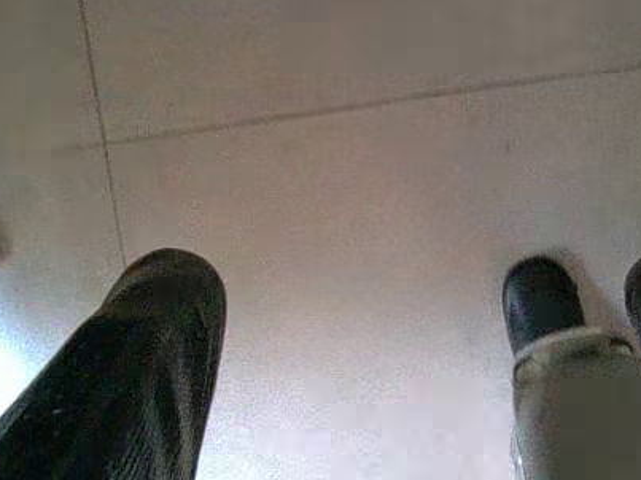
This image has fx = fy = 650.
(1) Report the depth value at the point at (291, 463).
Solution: Around 25.6 inches.
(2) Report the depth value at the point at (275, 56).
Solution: Around 23.3 inches.
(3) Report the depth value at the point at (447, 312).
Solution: Around 23.0 inches.
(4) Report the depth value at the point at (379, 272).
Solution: Around 23.4 inches.
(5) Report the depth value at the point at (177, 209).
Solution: Around 25.1 inches.
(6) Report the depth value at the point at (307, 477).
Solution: Around 25.5 inches.
